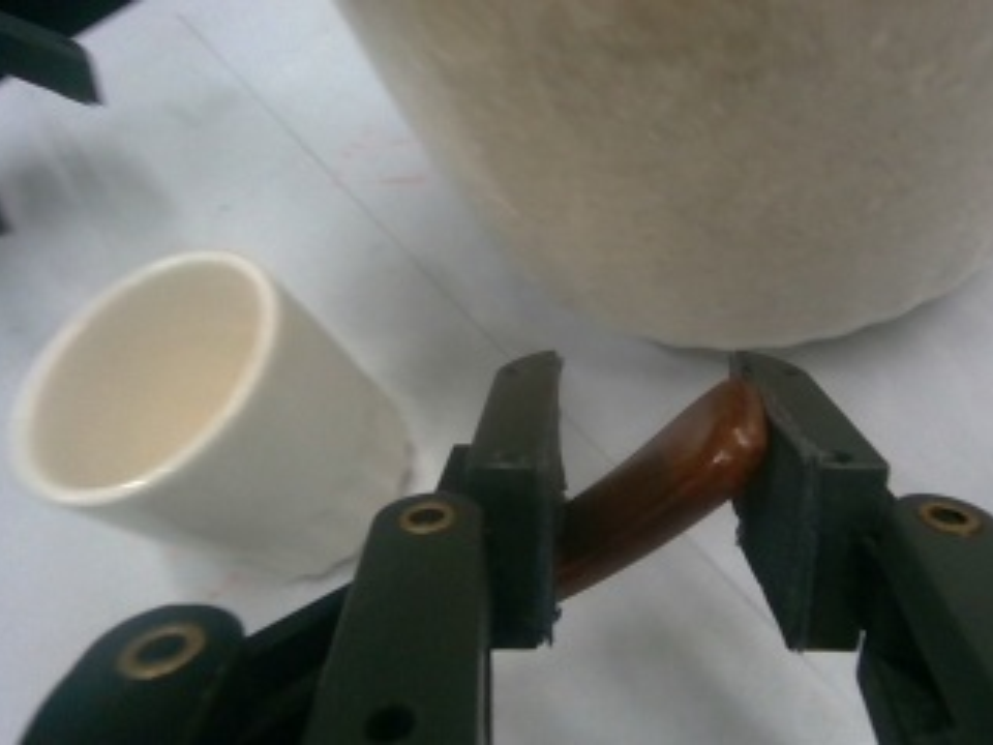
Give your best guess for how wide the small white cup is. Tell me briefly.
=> I'd estimate 61 mm.
